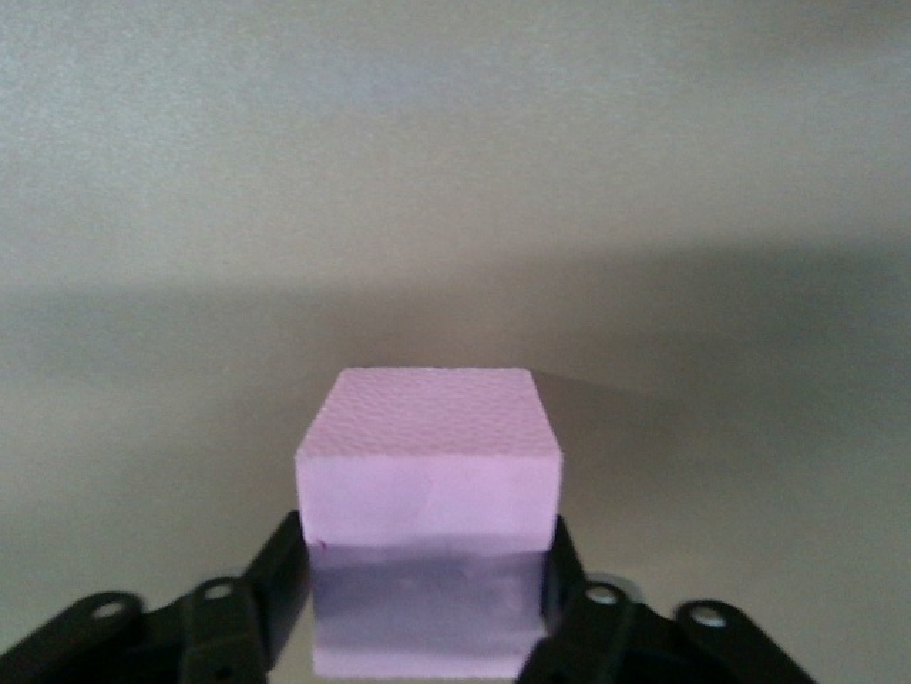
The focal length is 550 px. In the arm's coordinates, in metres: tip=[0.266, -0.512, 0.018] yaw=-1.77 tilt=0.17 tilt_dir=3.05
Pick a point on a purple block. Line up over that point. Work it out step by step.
Purple block: pixel (429, 466)
Where the gripper would land: (425, 556)
Offset right in the picture ~ 0.004 m
Offset up in the picture ~ 0.047 m
Picture right, in the arm's axes = (cos(yaw), sin(yaw)) = (cos(-1.77), sin(-1.77)) = (-0.198, -0.980)
Picture up, in the arm's axes = (-sin(yaw), cos(yaw)) = (0.980, -0.198)
Move = offset right * picture right + offset up * picture up = 0.004 * (-0.198, -0.980) + 0.047 * (0.980, -0.198) = (0.045, -0.013) m
New position = tip + move = (0.266, -0.512) + (0.045, -0.013) = (0.311, -0.525) m
Length of the move = sqrt(0.045**2 + (-0.013)**2) = 0.047 m
Lined up to begin with (within 0.02 m)? 0.047 >= 0.02, so no
